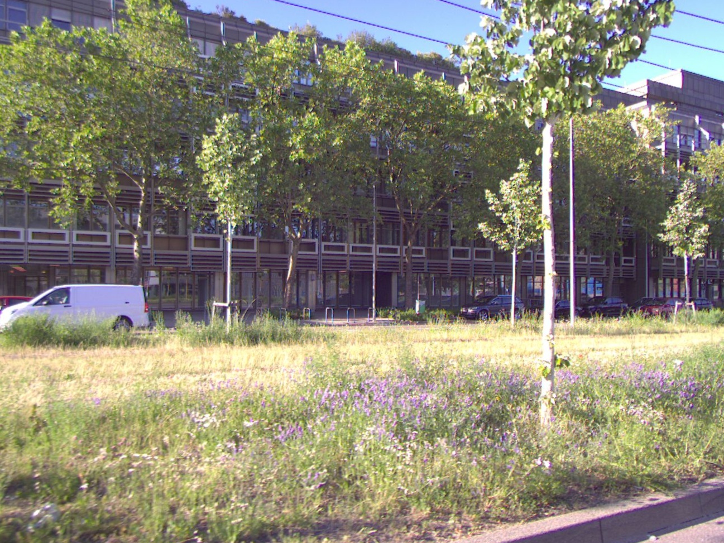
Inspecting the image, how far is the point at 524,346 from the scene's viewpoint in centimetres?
1187

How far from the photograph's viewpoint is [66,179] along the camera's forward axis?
111ft

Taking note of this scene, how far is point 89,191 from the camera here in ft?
102

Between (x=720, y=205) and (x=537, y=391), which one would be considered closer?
(x=537, y=391)

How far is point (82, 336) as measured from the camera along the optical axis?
12528mm

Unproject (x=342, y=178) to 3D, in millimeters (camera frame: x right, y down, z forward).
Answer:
(-1123, -4977, 30644)

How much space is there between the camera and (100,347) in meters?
10.7

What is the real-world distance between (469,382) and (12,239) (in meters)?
35.5

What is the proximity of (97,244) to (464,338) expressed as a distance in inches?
1176

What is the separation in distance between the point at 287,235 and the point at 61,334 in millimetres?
29340

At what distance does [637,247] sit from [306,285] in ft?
124

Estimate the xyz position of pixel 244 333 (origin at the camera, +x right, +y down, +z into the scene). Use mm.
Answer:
(-2739, 1382, 12591)

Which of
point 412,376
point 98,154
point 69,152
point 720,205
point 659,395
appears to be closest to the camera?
point 412,376

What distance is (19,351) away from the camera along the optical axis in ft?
32.7

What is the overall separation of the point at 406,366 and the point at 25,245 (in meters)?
34.2

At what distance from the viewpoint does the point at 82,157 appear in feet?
84.7

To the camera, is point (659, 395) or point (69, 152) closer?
point (659, 395)

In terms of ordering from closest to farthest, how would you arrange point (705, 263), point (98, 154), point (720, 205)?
point (98, 154)
point (720, 205)
point (705, 263)

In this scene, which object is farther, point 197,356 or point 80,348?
point 80,348

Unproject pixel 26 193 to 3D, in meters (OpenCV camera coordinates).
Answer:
(-21.23, -4.72, 33.57)

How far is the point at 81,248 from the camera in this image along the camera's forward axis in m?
35.0

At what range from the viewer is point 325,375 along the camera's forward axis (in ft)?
18.3

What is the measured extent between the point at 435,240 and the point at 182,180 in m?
26.5
